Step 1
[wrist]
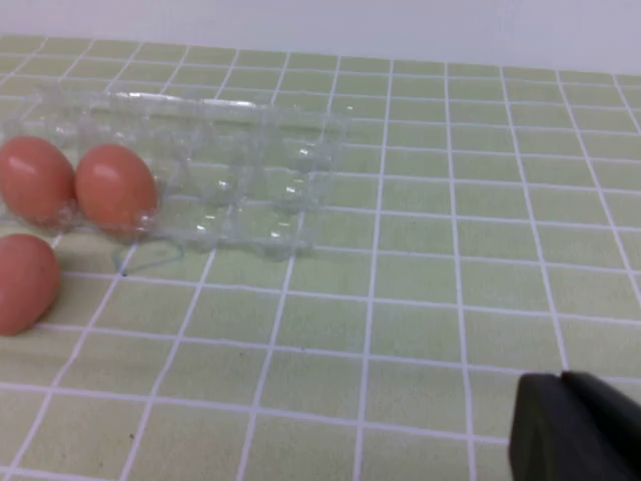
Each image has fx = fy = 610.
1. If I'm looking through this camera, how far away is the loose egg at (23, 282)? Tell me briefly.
Close to 29.3 centimeters.
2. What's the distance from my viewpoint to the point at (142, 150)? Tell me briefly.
About 45.3 centimeters.
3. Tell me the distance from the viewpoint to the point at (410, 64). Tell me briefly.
57.1 centimeters from the camera.
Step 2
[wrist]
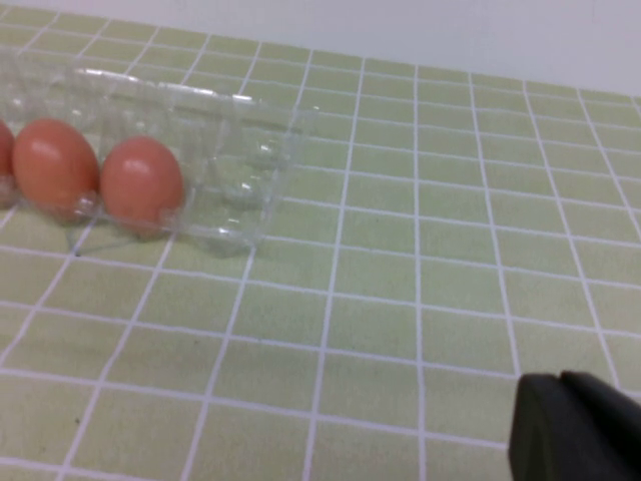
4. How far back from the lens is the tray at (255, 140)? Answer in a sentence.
Its depth is about 44.9 centimeters.
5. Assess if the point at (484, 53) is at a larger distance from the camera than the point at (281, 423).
yes
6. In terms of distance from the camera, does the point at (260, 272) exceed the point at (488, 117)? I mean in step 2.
no
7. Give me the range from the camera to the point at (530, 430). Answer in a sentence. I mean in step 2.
I'd estimate 10.6 centimeters.
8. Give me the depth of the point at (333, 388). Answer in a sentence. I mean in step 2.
The camera is 28.7 centimeters from the point at (333, 388).
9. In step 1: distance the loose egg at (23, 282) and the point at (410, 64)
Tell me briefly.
~40.6 centimeters
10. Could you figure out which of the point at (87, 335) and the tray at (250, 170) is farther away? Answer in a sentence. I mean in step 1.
I'd go with the tray at (250, 170).
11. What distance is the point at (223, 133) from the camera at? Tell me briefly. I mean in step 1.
Close to 47.3 centimeters.
